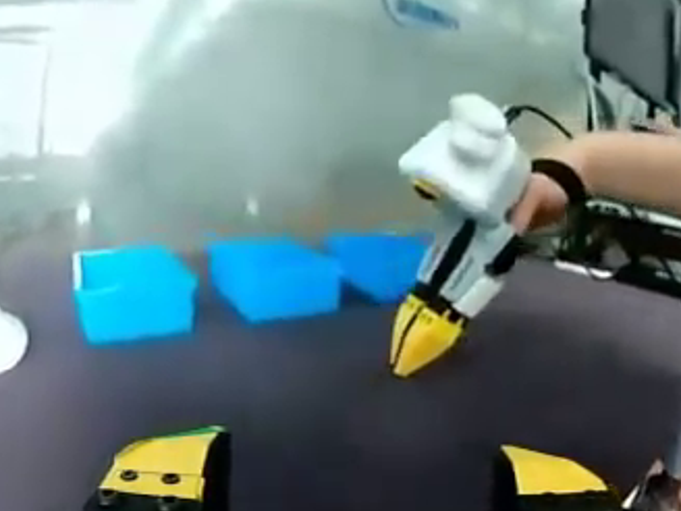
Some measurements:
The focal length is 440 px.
(1) Estimate depth: the surface at x=636, y=406. In cm, please.
Solution: 28.7 cm
(2) What's the distance from my viewpoint to the dark table at x=308, y=397? In cm, please.
Solution: 31.2 cm
(3) In this picture, how far from the camera is the surface at x=478, y=23? In cm, please.
Solution: 98.3 cm
